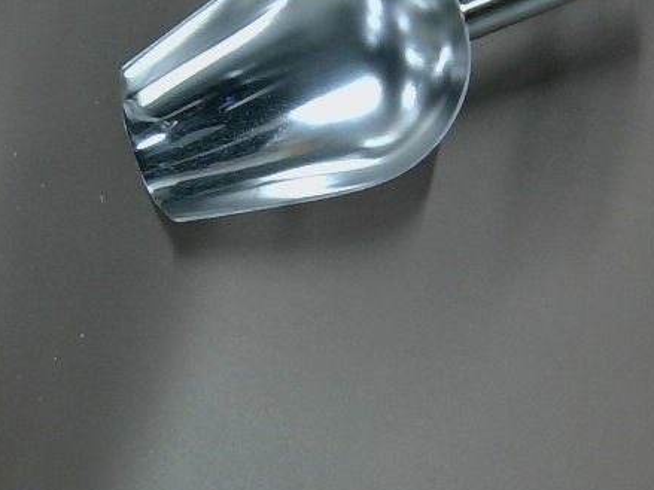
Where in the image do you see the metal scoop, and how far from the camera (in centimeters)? (301, 73), 28.8 cm
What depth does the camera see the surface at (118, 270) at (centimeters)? 30.6 cm.
